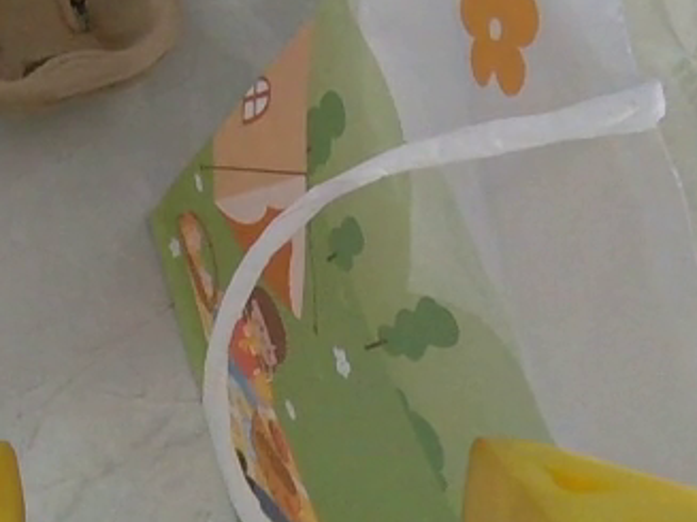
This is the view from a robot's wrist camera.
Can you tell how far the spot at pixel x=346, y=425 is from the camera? roughly 245 millimetres
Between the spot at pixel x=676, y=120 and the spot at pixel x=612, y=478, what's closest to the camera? the spot at pixel x=612, y=478
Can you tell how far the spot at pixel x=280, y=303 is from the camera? roughly 264 millimetres
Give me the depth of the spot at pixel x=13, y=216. roughly 338 millimetres
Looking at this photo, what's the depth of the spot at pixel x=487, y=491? roughly 91 millimetres
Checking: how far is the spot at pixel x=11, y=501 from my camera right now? roughly 90 millimetres
